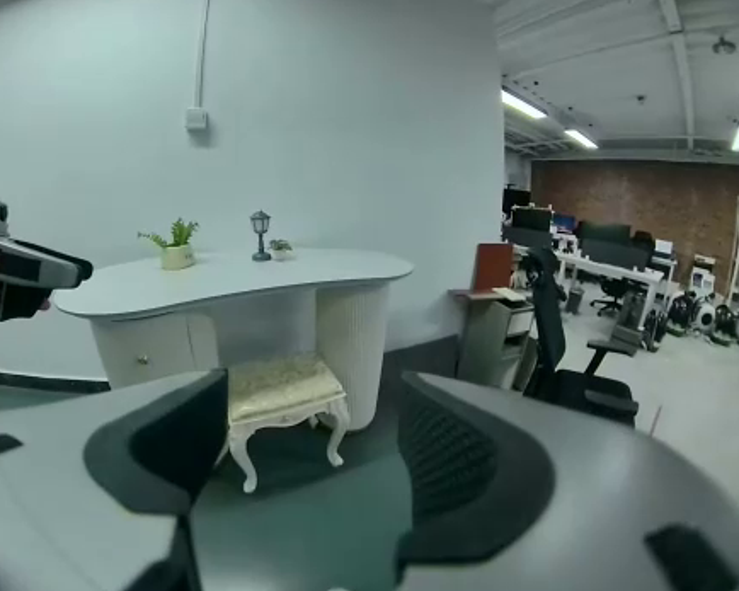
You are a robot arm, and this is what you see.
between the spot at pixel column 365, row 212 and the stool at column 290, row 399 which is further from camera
That would be the spot at pixel column 365, row 212.
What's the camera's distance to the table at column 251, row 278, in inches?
Around 27.8 in.
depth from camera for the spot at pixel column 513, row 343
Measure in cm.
168.8 cm.
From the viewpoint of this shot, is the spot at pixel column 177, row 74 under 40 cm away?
No
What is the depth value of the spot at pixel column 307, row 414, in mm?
Approximately 787 mm.
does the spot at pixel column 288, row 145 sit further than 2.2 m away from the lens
No
